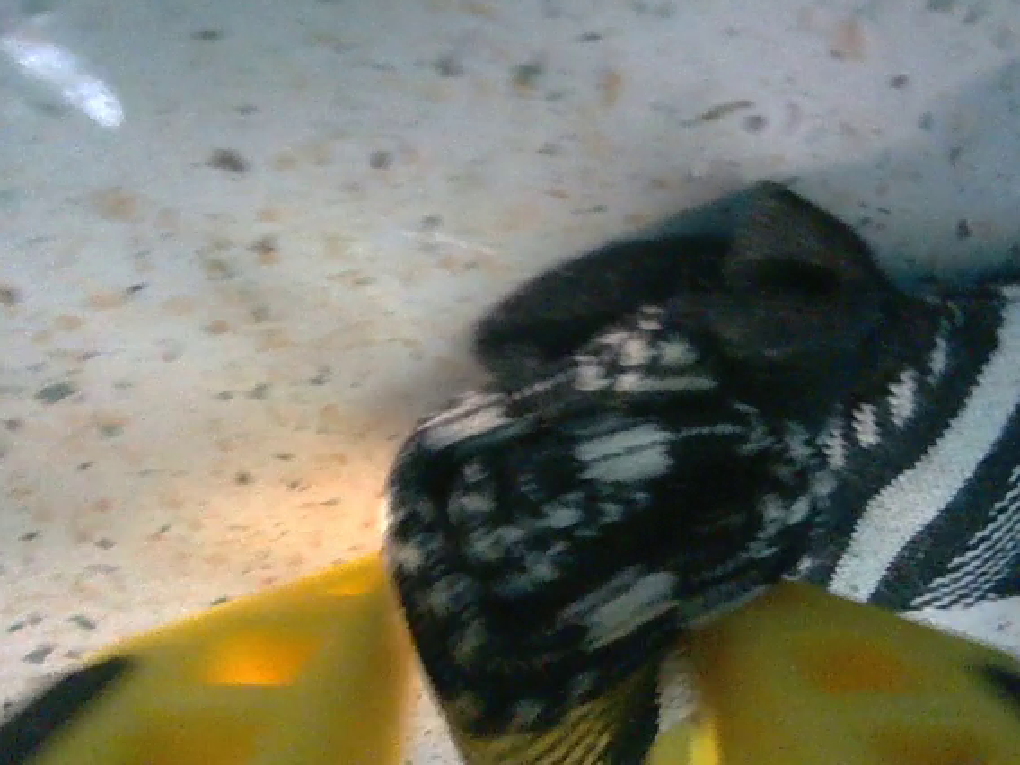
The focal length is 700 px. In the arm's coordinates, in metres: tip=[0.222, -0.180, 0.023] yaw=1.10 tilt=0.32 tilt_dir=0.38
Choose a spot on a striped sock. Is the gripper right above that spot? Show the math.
Striped sock: at (649, 496)
Where the gripper would land: (528, 500)
Error right in the picture ~ 0.009 m
Error up in the picture ~ 0.027 m
Picture right, in the arm's axes = (cos(yaw), sin(yaw)) = (cos(1.10), sin(1.10)) = (0.454, 0.891)
Picture up, in the arm's axes = (-sin(yaw), cos(yaw)) = (-0.891, 0.454)
Move = error right * picture right + error up * picture up = 0.009 * (0.454, 0.891) + 0.027 * (-0.891, 0.454) = (-0.020, 0.020) m
New position = tip + move = (0.222, -0.180) + (-0.020, 0.020) = (0.202, -0.160) m
Distance to move = sqrt((-0.020)**2 + 0.020**2) = 0.028 m
Lined up (within 0.02 m)? 0.028 >= 0.02, so no
